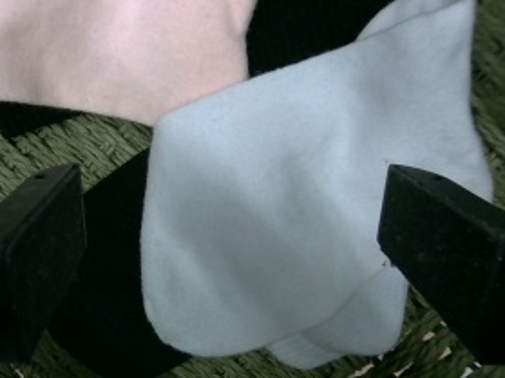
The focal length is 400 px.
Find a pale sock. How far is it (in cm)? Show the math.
Position in the image: (270, 274)
Edge pixels: (145, 201), (488, 167)
Size in the image = sqrt((488 - 145)^2 + (201 - 167)^2) = 345 px
Actual size: about 11.3 cm
Distance = focal length * actual size / size in the image = 400 * 11.3 / 345 = 13.1 cm
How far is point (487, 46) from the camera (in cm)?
14.4
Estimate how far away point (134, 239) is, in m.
0.156
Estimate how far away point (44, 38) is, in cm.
12.7
